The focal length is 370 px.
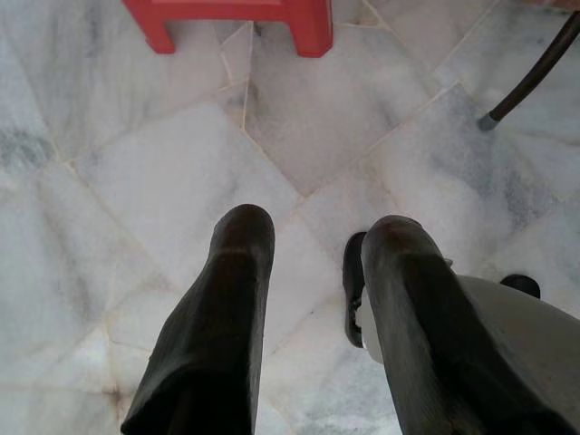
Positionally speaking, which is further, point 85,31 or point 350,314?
point 85,31

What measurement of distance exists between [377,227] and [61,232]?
2.444ft

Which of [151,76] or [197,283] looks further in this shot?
[151,76]

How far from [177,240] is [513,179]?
0.597 metres

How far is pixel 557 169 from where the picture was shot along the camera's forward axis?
614 mm

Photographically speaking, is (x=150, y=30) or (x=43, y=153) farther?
(x=43, y=153)

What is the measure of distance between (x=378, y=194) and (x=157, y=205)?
39.8cm

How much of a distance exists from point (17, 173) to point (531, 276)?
95.5cm

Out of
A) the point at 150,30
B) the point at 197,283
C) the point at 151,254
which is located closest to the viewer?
the point at 197,283

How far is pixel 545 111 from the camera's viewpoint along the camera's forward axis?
2.025 ft

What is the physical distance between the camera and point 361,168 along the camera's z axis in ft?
2.104

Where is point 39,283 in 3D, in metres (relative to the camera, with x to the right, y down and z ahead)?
(-0.481, 0.130, 0.701)

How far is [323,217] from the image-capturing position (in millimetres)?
645

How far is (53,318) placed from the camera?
696 millimetres

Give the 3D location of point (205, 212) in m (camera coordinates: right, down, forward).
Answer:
(-0.154, -0.006, 0.664)

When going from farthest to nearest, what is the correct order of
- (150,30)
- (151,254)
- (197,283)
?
(151,254)
(150,30)
(197,283)

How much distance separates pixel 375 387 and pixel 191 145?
0.539m

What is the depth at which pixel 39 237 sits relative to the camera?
70.2cm

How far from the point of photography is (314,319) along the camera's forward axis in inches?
25.37

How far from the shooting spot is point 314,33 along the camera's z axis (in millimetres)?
583

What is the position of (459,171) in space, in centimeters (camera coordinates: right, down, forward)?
(28.9, -7.5, 62.8)

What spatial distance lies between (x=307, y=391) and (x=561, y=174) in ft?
1.875

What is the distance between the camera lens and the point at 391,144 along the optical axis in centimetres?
63.8
